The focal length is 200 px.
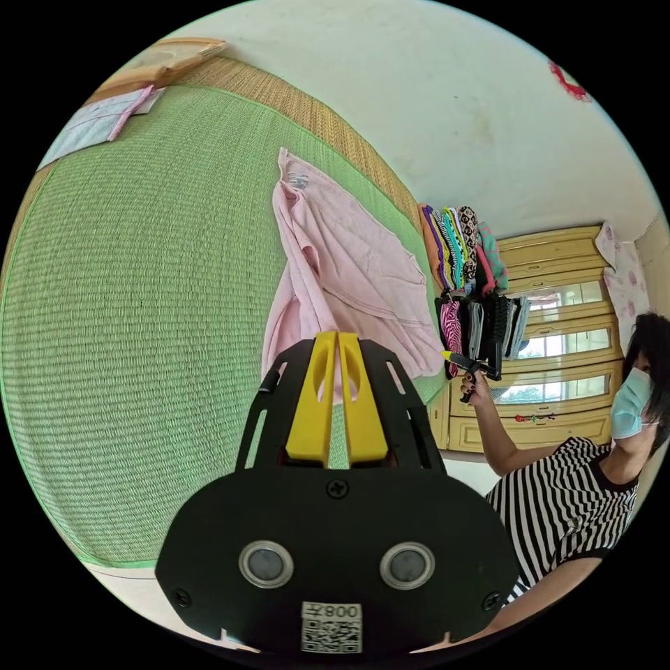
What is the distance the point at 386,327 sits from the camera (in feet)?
1.315

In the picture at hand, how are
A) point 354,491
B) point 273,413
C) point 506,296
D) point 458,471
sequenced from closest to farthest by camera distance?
point 354,491 < point 273,413 < point 506,296 < point 458,471

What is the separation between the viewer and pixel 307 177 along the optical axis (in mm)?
265

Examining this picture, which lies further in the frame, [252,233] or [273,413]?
[252,233]

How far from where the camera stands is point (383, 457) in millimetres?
62

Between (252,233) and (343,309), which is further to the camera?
(343,309)

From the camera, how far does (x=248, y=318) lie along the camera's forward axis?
7.90 inches

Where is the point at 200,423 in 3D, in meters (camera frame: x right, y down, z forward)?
(-0.129, 0.077, 0.150)

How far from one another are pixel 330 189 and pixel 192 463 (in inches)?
18.05

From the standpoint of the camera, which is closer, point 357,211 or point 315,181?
point 315,181

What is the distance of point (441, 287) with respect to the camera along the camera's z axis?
0.923 metres

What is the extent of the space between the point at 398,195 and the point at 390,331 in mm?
612

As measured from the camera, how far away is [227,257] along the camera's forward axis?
0.183 m

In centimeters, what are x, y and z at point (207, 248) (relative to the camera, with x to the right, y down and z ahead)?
(-13.6, -9.7, 16.6)

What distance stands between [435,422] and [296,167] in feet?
6.259

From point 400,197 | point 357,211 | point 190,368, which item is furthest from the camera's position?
point 400,197

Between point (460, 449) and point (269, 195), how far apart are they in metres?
2.032

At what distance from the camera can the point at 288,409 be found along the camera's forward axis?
76 mm

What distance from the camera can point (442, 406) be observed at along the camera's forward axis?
5.015ft

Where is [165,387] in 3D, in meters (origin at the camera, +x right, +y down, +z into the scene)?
(-0.152, 0.040, 0.131)

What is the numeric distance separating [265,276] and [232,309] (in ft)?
0.197

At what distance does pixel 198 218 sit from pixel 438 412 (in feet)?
6.220

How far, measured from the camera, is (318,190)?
11.23 inches
